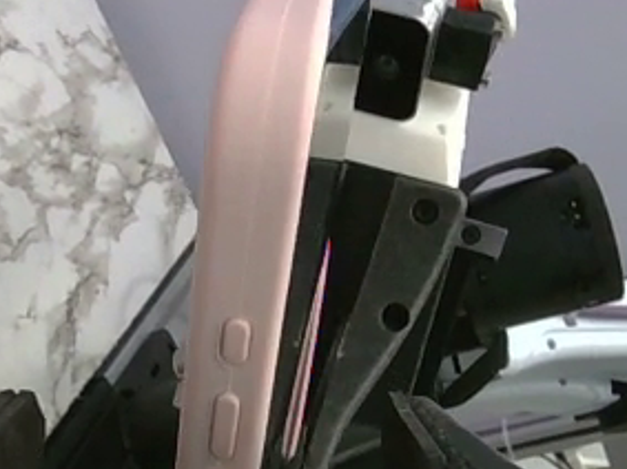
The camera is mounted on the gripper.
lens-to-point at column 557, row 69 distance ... 28.7 inches
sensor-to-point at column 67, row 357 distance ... 20.7 inches
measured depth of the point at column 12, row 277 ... 19.7 inches
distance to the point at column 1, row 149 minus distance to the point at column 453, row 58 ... 10.3 inches
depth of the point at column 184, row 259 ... 28.7 inches
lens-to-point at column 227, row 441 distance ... 4.6 inches
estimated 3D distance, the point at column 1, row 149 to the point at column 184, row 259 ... 9.0 inches
